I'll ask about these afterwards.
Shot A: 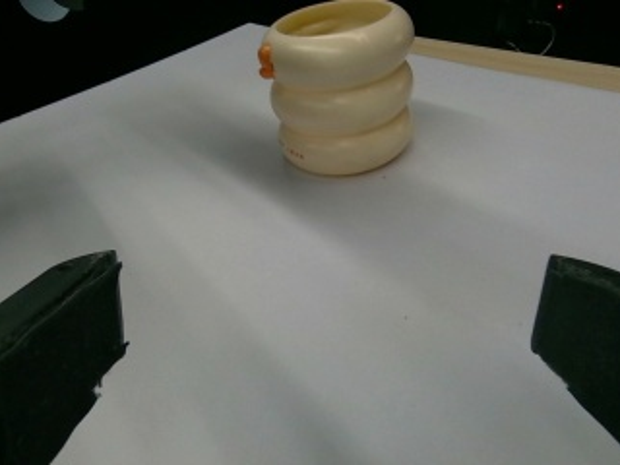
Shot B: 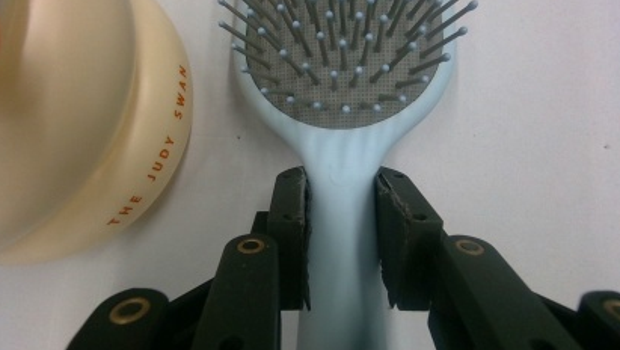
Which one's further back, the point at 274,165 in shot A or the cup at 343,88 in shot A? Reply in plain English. In terms of distance to the camera, between the point at 274,165 in shot A and the cup at 343,88 in shot A the larger belongs to the point at 274,165 in shot A.
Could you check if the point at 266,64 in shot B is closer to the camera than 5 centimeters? No
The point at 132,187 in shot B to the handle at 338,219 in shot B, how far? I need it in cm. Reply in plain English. Between the point at 132,187 in shot B and the handle at 338,219 in shot B, the distance is 6.2 centimeters.
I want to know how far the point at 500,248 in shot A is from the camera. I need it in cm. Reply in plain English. Looking through the camera, the point at 500,248 in shot A is about 23.9 centimeters away.
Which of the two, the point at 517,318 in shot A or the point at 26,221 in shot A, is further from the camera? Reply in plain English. Depth comparison of the point at 517,318 in shot A and the point at 26,221 in shot A: the farther is the point at 26,221 in shot A.
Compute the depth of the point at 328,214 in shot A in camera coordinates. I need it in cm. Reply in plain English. The distance between the lens and the point at 328,214 in shot A is 28.4 centimeters.
